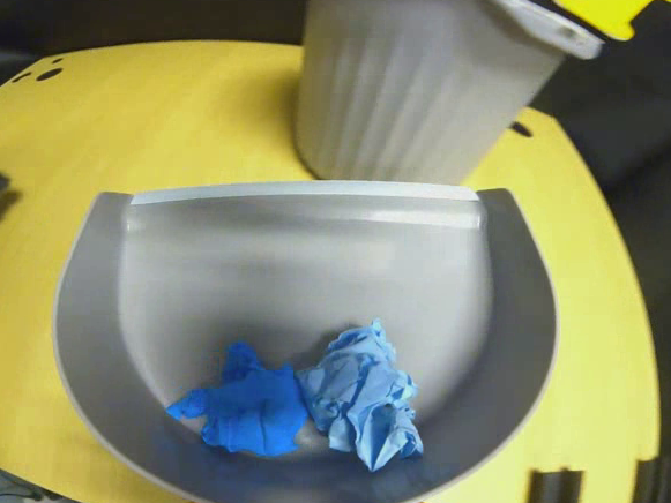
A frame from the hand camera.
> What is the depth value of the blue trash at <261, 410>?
About 0.130 m.
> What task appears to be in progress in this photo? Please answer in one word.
Cleaning
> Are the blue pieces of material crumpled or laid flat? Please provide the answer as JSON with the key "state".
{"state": "crumpled"}
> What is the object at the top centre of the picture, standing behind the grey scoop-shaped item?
It is a light grey container with ribbed sides, resembling a bin.
